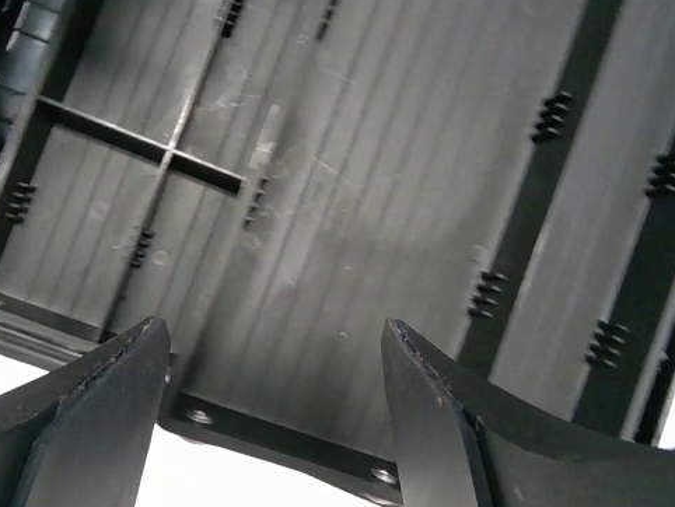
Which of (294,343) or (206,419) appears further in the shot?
(294,343)

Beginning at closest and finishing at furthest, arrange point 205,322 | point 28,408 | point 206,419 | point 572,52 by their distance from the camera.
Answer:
point 28,408, point 206,419, point 205,322, point 572,52

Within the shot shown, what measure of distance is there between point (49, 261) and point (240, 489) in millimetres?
227

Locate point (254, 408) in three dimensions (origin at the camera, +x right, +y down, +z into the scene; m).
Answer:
(-0.030, 0.055, 0.191)

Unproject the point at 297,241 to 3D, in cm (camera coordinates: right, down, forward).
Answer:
(-1.4, -0.4, 19.5)

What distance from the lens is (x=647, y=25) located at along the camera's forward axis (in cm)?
22.4

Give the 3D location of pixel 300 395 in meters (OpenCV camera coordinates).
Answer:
(-0.013, 0.051, 0.195)

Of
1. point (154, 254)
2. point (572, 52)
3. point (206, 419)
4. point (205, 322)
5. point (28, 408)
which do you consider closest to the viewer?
point (28, 408)

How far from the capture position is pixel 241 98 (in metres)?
0.253

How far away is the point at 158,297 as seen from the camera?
0.798 ft

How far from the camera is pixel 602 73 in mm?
205

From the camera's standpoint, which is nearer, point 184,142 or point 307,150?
point 307,150

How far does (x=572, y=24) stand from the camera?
21.9cm

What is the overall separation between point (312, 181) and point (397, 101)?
4.3cm

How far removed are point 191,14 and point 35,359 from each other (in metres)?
0.181

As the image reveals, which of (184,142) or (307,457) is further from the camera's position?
(184,142)

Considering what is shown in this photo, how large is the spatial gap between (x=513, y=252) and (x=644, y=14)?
4.32 inches

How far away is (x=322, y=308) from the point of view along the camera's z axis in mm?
197

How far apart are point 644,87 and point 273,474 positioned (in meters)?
0.321

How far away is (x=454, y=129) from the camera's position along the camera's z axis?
208 millimetres

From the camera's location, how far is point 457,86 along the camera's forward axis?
0.682 ft

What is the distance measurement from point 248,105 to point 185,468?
0.847ft

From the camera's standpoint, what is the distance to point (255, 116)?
254mm
